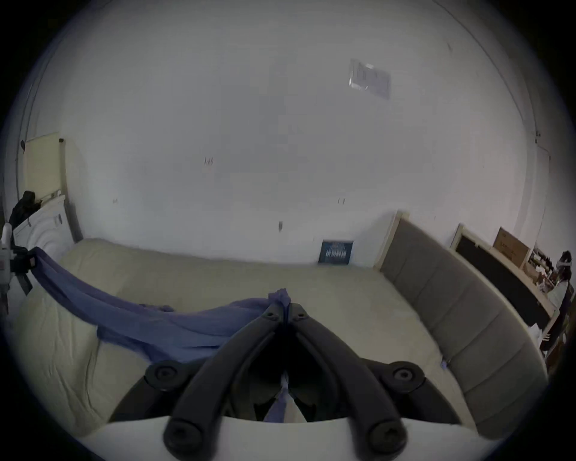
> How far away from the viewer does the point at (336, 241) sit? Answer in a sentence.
I'd say 85 centimetres.
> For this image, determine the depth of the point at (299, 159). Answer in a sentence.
Its depth is about 67 centimetres.
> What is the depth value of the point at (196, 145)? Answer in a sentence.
The depth is 59 centimetres.
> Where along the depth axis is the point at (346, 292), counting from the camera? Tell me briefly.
Roughly 72 centimetres from the viewpoint.
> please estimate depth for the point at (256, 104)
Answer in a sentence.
It's roughly 55 centimetres from the lens.
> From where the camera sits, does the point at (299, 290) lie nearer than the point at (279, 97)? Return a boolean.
False
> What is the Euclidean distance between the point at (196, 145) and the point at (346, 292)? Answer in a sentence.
I get 92 centimetres.
